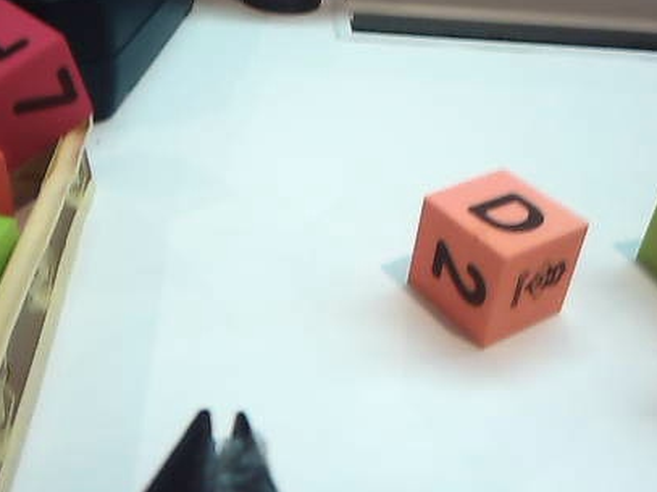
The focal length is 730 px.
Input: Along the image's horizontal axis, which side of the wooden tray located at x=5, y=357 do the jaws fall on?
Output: right
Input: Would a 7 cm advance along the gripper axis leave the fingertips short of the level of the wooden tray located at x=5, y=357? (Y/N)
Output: Y
